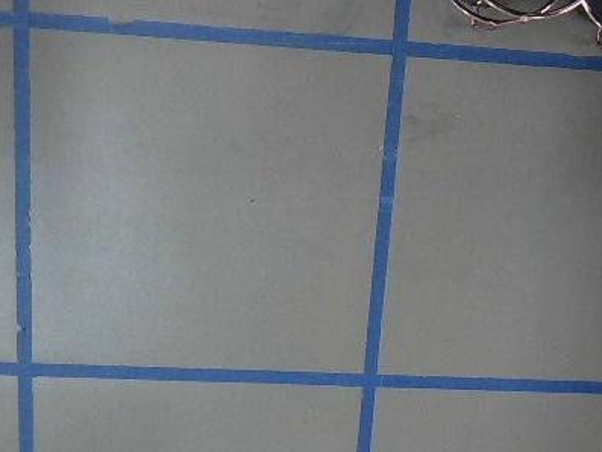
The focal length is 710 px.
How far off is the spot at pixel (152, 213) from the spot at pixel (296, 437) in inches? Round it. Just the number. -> 8
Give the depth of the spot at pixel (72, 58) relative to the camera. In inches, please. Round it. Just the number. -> 19
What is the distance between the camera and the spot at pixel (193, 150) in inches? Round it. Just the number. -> 19
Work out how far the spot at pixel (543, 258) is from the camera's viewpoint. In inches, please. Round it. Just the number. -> 20
